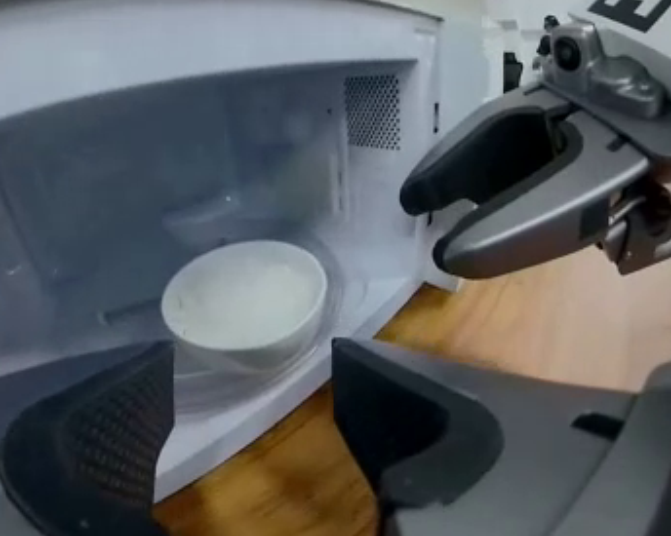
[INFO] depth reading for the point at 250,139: 315 mm
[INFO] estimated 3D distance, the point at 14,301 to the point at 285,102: 319 mm
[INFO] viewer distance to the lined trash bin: not in view
